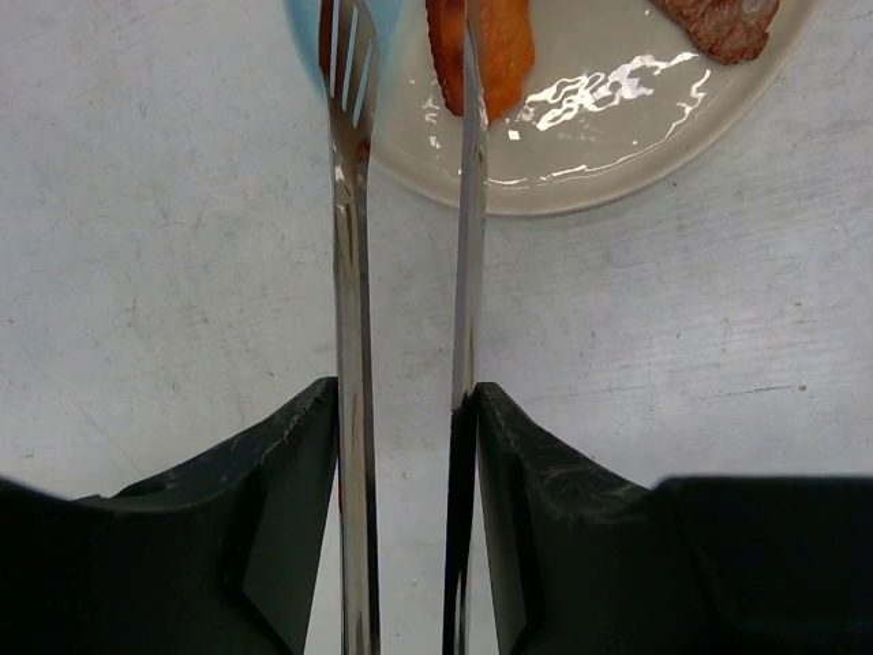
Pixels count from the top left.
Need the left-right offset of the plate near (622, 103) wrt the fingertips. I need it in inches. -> 3.2 in to the right
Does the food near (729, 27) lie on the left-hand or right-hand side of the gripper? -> right
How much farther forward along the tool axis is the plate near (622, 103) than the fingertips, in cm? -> about 11.9 cm
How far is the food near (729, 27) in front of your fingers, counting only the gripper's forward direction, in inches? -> about 4.7 in
